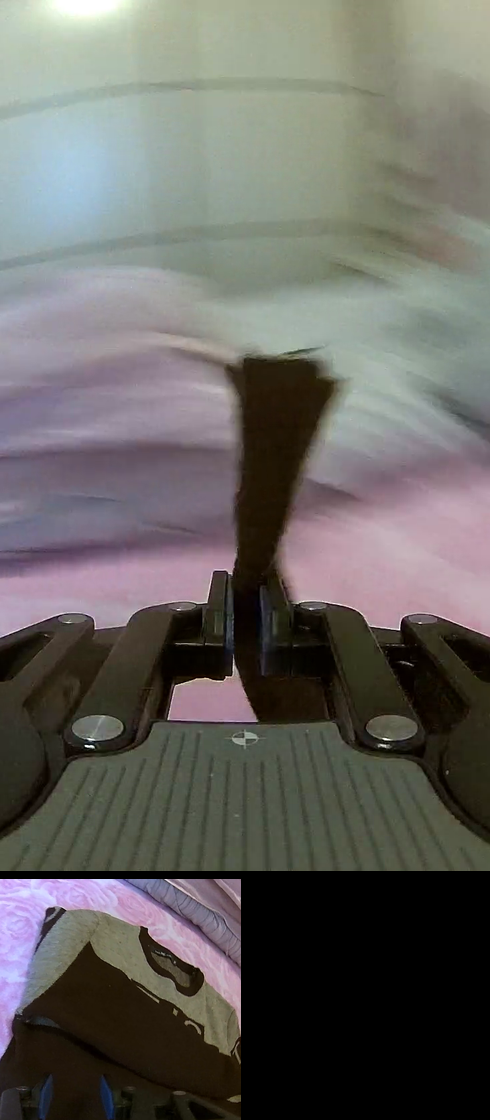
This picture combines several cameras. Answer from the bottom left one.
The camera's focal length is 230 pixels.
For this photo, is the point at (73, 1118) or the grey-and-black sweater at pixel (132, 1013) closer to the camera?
The point at (73, 1118).
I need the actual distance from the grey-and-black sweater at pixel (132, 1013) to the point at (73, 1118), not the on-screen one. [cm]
13.0 cm.
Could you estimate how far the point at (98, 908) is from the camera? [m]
0.354 m.
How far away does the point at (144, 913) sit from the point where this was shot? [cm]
42.8 cm.
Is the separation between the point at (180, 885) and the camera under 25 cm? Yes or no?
No.
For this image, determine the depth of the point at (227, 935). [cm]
52.9 cm.
